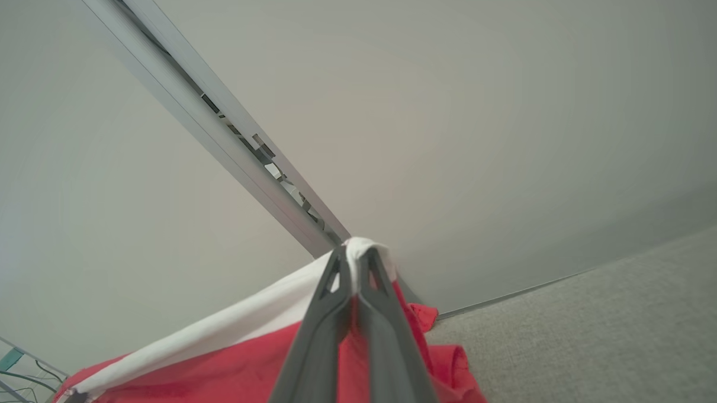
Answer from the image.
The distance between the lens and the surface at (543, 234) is 0.342 meters.
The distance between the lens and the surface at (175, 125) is 0.321 meters.
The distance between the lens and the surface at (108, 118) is 0.324 meters.
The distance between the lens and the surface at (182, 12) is 0.263 meters.
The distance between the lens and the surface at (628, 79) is 0.240 meters.
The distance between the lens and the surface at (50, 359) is 0.675 meters.
